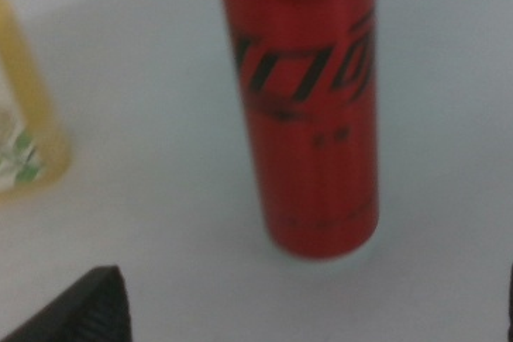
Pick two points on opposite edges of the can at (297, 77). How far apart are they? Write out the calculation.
Physical span ≈ 5.2 cm
Endpoints: (238, 81), (375, 74)
Span in the image = √((375 - 238)² + (81 - 74)²) = 137 px
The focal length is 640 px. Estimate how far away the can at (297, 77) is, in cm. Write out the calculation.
Distance from the camera = focal length · physical span / span in the image = 640 · 5.2 / 137 = 24.3 cm
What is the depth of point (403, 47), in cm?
42.6
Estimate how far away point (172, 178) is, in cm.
35.0
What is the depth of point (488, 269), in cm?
28.0
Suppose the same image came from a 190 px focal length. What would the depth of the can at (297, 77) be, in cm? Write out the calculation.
Distance from the camera = focal length · physical span / span in the image = 190 · 5.2 / 137 = 7.2 cm
